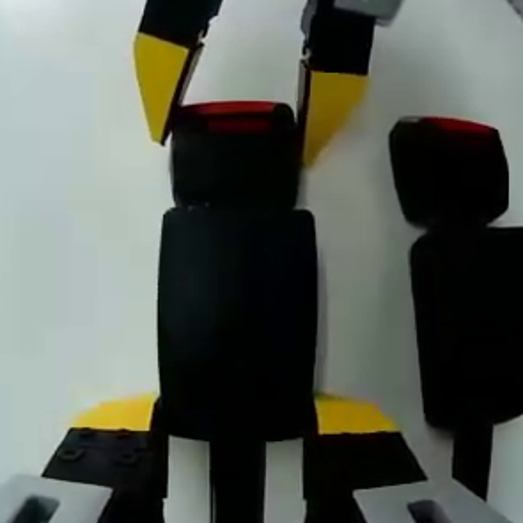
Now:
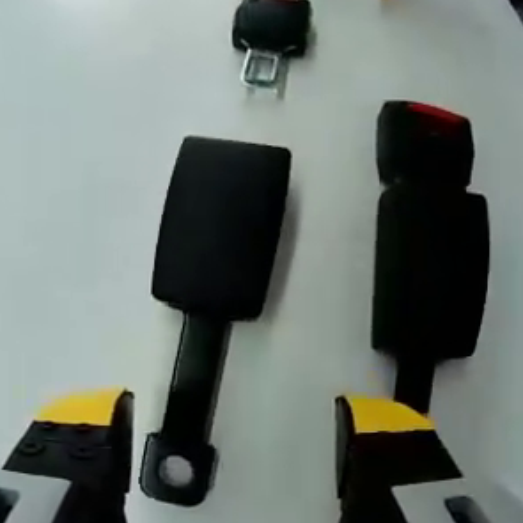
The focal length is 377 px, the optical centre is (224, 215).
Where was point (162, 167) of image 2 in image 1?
[140, 246]
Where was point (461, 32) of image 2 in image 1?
[449, 13]
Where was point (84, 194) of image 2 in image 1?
[51, 293]
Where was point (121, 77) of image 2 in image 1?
[68, 128]
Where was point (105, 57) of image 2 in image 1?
[45, 104]
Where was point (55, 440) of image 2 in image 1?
on the gripper
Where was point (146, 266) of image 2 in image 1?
[147, 379]
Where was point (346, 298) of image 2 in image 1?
[389, 371]
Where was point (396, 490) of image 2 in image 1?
on the gripper
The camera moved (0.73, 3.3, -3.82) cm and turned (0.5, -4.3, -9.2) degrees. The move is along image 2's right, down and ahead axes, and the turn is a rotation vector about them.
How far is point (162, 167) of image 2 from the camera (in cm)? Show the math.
In image 1: (140, 246)
Lens distortion: small
Corrected for the turn = (140, 246) rotated by (-0.5, 4.3, 9.2) degrees = (165, 237)
Parallax in y = 237 - 167 = 70 px
Pixels from centre = 237 - 215 = 22 px
Depth = (focal length * move down - pixels from centre * move ahead) / parallax = (377 * 3.3 - 22 * (-3.82)) / 70 = (1244.1 - (-84.04)) / 70 = 1328.14 / 70 = 19.0 cm
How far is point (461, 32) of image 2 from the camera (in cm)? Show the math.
In image 1: (449, 13)
Lens distortion: too large to triangulate
Estimated depth ~ 23.6 cm
